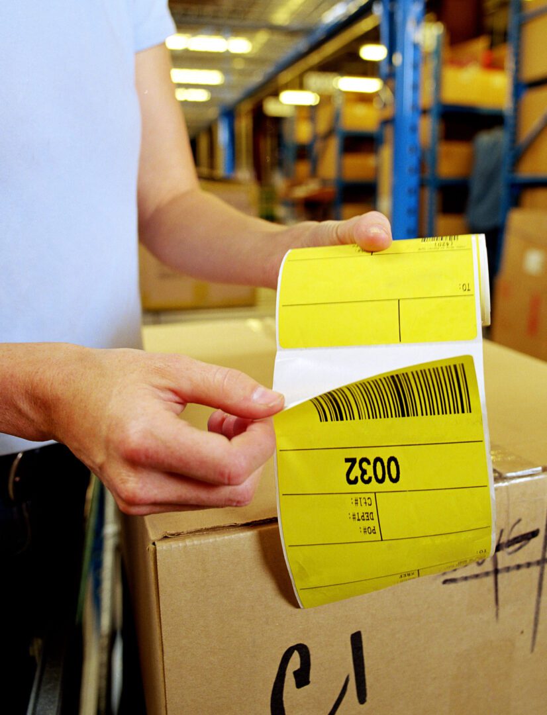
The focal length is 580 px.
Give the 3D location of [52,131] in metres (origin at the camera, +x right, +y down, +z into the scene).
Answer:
(-0.21, -0.21, 0.55)

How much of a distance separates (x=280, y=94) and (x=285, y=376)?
10.1 m

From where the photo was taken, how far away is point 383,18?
2301 mm

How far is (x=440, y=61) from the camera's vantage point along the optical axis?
12.4 ft

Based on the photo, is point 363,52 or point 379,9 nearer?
point 379,9

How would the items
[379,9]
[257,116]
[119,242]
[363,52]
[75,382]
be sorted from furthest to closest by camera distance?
1. [257,116]
2. [363,52]
3. [379,9]
4. [119,242]
5. [75,382]

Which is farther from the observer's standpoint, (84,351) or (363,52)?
(363,52)

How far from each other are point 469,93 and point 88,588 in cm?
405

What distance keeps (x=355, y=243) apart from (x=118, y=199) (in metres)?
0.29

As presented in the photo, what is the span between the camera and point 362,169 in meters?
5.75

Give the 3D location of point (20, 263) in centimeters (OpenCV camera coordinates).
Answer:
(-23, -9, 54)

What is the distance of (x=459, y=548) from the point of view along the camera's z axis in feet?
1.30

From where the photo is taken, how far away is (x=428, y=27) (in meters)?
4.27

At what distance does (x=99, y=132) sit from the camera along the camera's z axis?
0.60 metres

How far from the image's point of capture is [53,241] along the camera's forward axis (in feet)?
1.84

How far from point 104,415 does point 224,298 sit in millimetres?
1613

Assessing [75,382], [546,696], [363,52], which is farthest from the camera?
[363,52]

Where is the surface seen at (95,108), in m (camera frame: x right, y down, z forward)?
(-0.18, -0.26, 0.60)

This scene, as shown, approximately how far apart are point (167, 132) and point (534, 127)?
268 centimetres

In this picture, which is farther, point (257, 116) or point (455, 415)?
point (257, 116)

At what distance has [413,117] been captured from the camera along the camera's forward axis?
7.52 ft

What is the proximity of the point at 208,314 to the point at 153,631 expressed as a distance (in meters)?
1.52

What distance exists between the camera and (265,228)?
0.66 metres
